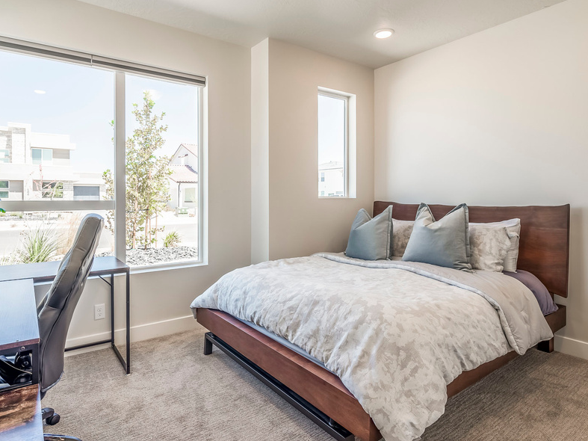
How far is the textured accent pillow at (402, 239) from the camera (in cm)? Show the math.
Endpoints: (401, 220), (399, 259)
Real size: about 35.5 cm
Apparent size = sqrt((401 - 399)^2 + (259 - 220)^2) = 39 px
Focal length: about 370 px
Depth = focal length * real size / apparent size = 370 * 35.5 / 39 = 336.8 cm
